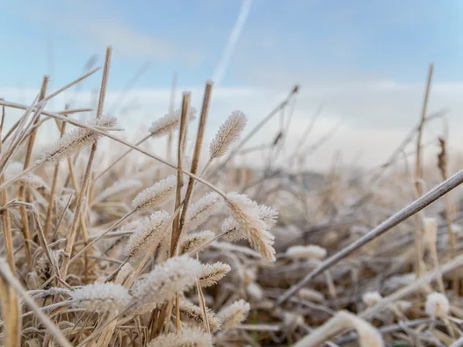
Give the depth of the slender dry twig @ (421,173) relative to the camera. Its depth is about 88.5 centimeters.
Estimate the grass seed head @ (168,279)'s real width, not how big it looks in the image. Looks like 2.0 centimeters.
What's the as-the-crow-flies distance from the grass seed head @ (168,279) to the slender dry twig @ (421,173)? Around 55.5 centimeters.
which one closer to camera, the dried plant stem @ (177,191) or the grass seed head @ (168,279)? The grass seed head.
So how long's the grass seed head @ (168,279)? Approximately 4.3 centimeters.
